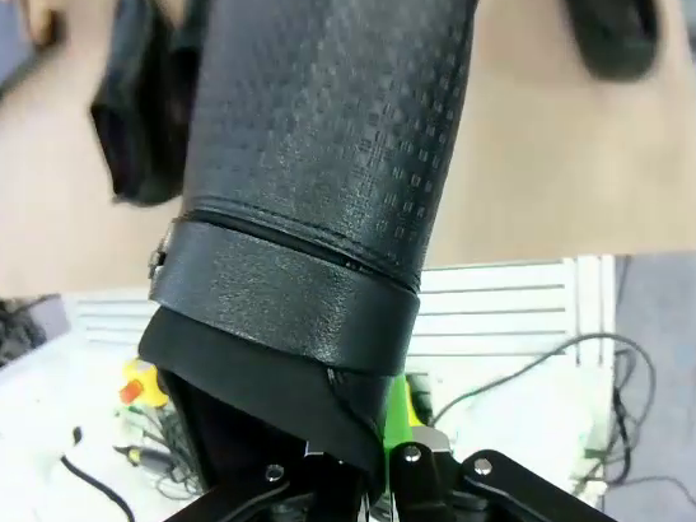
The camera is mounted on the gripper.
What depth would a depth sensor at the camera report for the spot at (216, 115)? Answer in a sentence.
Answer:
That's 9.9 centimeters.
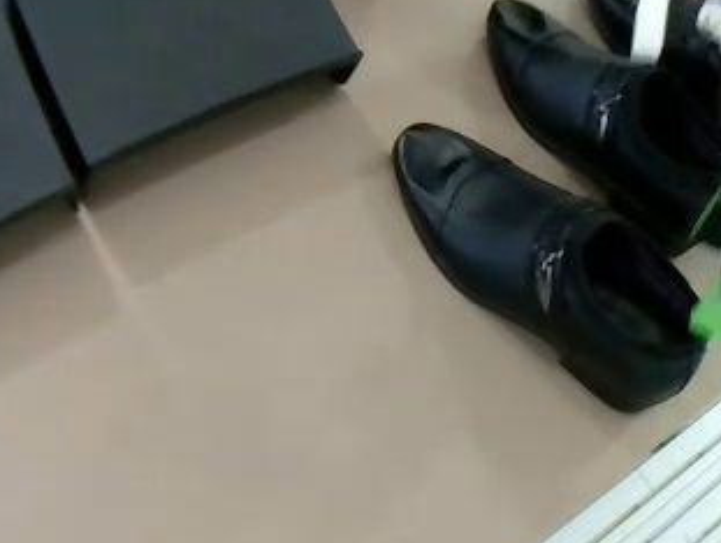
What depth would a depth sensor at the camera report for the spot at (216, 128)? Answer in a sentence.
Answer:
That's 62.9 centimeters.
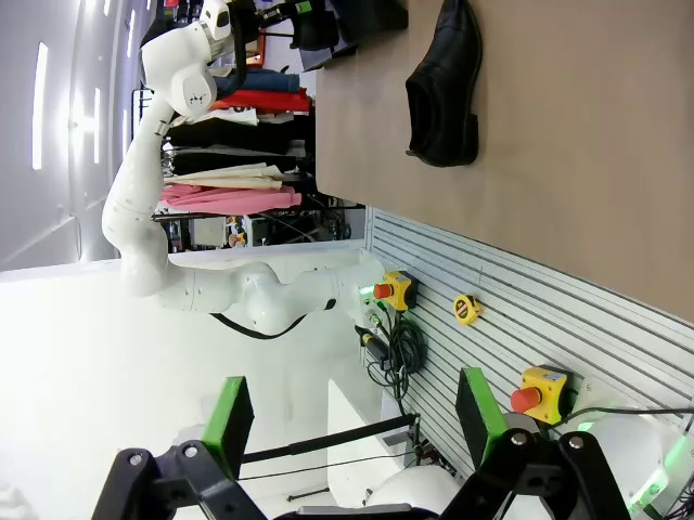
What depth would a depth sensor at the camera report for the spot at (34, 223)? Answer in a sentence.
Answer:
That's 330.9 centimeters.
